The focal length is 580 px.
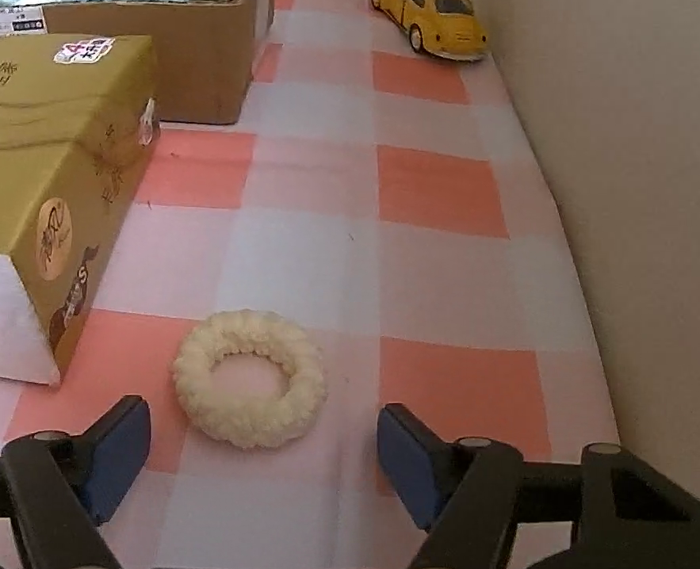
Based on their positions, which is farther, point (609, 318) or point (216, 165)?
point (216, 165)

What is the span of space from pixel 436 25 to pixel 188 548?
32.2cm

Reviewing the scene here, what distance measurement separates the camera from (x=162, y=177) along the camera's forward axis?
0.241 metres

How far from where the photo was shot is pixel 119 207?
203 mm

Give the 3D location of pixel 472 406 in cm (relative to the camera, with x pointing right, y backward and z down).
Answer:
(3.9, -18.0, 3.8)

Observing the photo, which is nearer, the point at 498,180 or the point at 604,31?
the point at 604,31

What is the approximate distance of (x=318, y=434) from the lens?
167mm

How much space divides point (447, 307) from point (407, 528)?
8.3cm

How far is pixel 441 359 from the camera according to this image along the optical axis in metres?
0.191

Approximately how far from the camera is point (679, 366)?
0.533 ft

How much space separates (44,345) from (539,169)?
0.234 metres

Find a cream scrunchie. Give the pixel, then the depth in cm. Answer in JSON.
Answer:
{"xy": [249, 376], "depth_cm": 17.7}

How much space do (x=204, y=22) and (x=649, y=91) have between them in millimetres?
181

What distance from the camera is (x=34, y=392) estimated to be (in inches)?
6.38

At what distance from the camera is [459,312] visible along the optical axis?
0.207 m

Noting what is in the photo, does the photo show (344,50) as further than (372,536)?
Yes

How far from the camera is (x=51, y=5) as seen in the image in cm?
21.9

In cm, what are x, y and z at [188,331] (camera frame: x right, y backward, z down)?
(-5.2, -18.7, 1.6)
